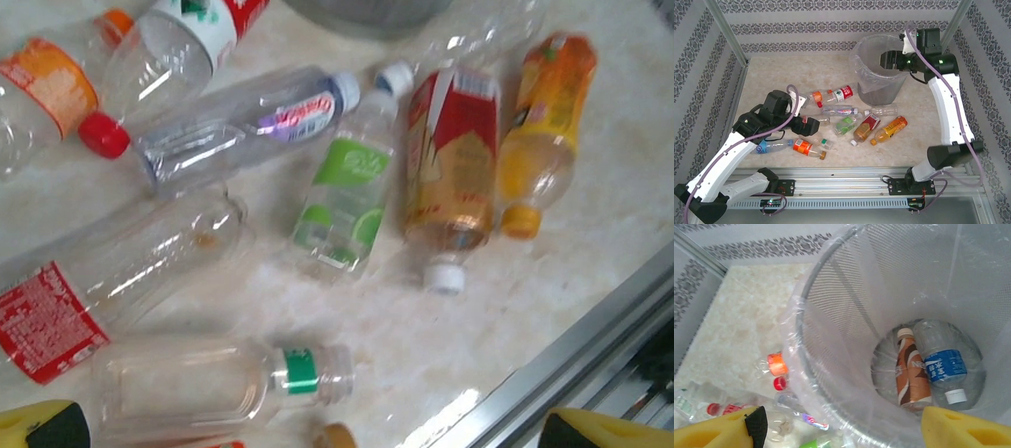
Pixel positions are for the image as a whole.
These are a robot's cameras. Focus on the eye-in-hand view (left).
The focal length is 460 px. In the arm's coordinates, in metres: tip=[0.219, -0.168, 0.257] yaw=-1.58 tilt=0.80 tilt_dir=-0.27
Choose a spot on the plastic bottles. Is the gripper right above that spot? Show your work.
Plastic bottles: pixel (341, 199)
Spot straight below the gripper: (223, 410)
Offset right in the image ≈ 0.069 m
Offset up in the image ≈ 0.141 m
Image right, in the arm's axes = (cos(yaw), sin(yaw)) = (cos(-1.58), sin(-1.58)) = (-0.009, -1.000)
Image up, in the arm's axes = (-sin(yaw), cos(yaw)) = (1.000, -0.009)
Move = offset right × image right + offset up × image up = 0.069 × (-0.009, -1.000) + 0.141 × (1.000, -0.009) = (0.140, -0.070) m
Goal = tip + move = (0.219, -0.168) + (0.140, -0.070) = (0.359, -0.238) m
Distance to move = √(0.140² + (-0.070)²) = 0.157 m
Lined up (within 0.02 m)? 0.157 ≥ 0.02, so no
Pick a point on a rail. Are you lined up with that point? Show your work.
Rail: pixel (550, 385)
Spot straight below the gripper: (223, 410)
Offset right in the image ≈ 0.278 m
Offset up in the image ≈ 0.022 m
Image right, in the arm's axes = (cos(yaw), sin(yaw)) = (cos(-1.58), sin(-1.58)) = (-0.009, -1.000)
Image up, in the arm's axes = (-sin(yaw), cos(yaw)) = (1.000, -0.009)
Move = offset right × image right + offset up × image up = 0.278 × (-0.009, -1.000) + 0.022 × (1.000, -0.009) = (0.019, -0.278) m
Goal = tip + move = (0.219, -0.168) + (0.019, -0.278) = (0.238, -0.446) m
Distance to move = √(0.019² + (-0.278)²) = 0.279 m
Lined up (within 0.02 m)? 0.279 ≥ 0.02, so no
